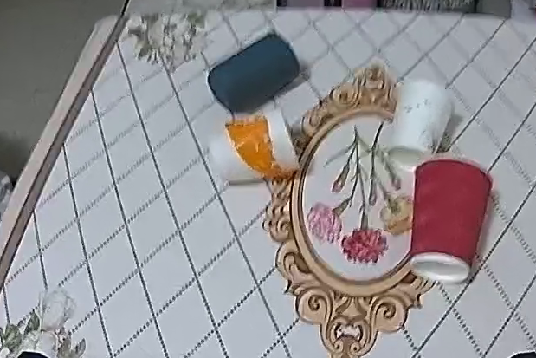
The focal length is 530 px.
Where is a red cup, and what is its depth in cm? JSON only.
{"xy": [448, 218], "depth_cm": 50.8}
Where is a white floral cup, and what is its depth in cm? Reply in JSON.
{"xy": [422, 119], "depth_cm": 58.6}
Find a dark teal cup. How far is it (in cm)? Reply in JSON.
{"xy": [257, 71], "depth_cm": 65.7}
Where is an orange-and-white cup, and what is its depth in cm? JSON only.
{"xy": [257, 147], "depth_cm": 57.8}
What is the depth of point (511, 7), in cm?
122.3
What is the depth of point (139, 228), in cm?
60.3
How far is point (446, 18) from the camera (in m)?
0.763
